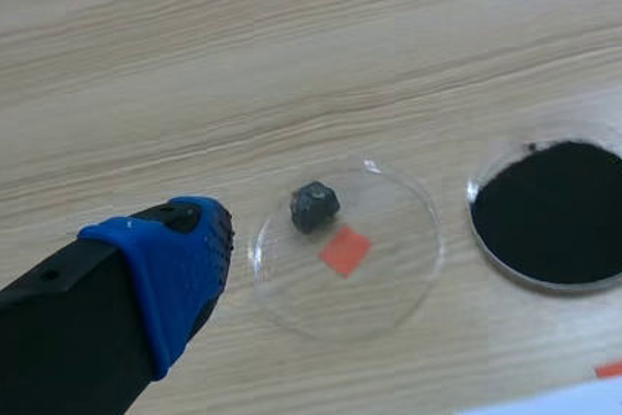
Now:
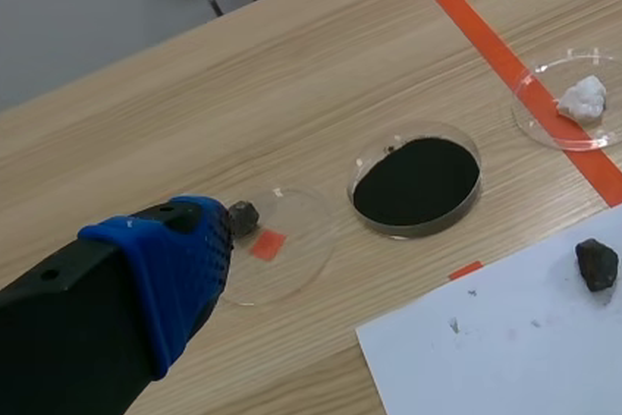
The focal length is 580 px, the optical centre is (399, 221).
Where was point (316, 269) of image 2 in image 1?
[407, 305]
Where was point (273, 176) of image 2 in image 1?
[366, 145]
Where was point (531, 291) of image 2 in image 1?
out of view
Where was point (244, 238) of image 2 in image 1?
[313, 232]
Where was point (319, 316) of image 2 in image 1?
[404, 379]
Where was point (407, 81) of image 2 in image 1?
[564, 47]
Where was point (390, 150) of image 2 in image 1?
[532, 149]
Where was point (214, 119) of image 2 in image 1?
[293, 41]
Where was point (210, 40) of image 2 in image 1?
out of view
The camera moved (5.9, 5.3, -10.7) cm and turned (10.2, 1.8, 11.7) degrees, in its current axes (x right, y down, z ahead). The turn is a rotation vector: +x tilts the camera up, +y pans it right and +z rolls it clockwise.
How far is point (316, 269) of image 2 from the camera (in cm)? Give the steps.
Match in image 1: (407, 305)
Lens distortion: small
Corrected for the turn = (407, 305) rotated by (-10.2, -1.8, -11.7) degrees = (417, 412)
Parallax in y = 412 − 269 = 143 px
Pixels from centre = 412 − 221 = 191 px
Depth = (focal length × move down − pixels from centre × move ahead) ÷ parallax = (580 × 5.3 − 191 × (-10.7)) ÷ 143 = (3074 − (-2043.7)) ÷ 143 = 5117.7 ÷ 143 = 35.8 cm
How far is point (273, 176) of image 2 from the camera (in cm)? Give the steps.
Match in image 1: (366, 145)
Lens distortion: small
Corrected for the turn = (366, 145) rotated by (-10.2, -1.8, -11.7) degrees = (344, 258)
Parallax in y = 258 − 176 = 82 px
Pixels from centre = 258 − 221 = 37 px
Depth = (focal length × move down − pixels from centre × move ahead) ÷ parallax = (580 × 5.3 − 37 × (-10.7)) ÷ 82 = (3074 − (-395.9)) ÷ 82 = 3469.9 ÷ 82 = 42.3 cm
